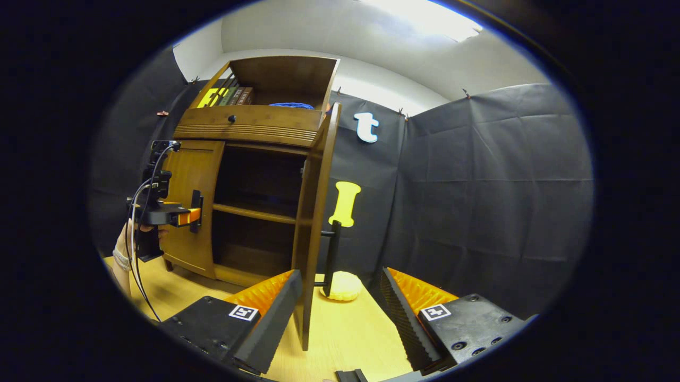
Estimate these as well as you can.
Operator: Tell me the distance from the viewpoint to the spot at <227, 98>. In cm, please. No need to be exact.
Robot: Looks like 60 centimeters.
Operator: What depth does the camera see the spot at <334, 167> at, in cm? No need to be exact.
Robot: The spot at <334, 167> sits about 103 centimeters away.
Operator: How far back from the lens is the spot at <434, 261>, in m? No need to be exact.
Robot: 0.72 meters, roughly.
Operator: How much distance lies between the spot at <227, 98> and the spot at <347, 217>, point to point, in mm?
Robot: 1061 millimeters
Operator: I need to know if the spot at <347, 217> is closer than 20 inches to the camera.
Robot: no
